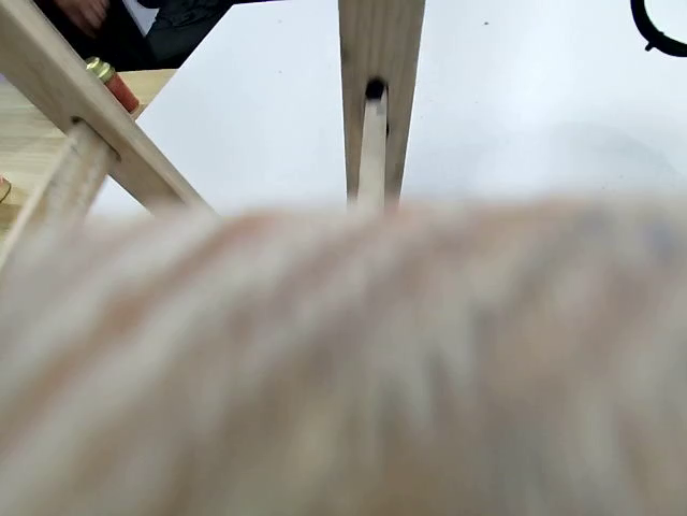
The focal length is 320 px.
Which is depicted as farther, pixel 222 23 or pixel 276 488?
pixel 222 23

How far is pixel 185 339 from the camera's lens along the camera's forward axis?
0.208ft

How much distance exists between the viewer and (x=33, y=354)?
0.064 meters

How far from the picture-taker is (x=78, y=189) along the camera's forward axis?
113 mm

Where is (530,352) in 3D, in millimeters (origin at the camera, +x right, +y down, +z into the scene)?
(35, 14, 64)

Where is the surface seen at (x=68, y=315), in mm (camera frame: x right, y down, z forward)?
(-60, 7, 69)

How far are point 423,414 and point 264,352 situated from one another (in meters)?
0.031

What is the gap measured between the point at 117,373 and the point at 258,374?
2.5 cm

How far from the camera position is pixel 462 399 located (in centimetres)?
5.8

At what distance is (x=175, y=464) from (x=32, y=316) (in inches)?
1.96

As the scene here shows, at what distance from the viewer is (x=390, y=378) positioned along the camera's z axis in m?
0.060

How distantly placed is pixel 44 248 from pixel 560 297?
0.405 feet

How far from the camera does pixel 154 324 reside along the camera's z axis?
2.60 inches

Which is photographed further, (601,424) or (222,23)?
(222,23)

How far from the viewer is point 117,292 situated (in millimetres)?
71

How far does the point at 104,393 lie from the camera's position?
0.185 ft

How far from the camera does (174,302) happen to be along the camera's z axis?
7.0cm

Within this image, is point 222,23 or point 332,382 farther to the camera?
point 222,23

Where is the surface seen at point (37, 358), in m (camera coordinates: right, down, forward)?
(-0.062, 0.015, 0.063)

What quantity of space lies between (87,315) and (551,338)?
0.096 meters

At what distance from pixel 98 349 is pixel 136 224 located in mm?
32
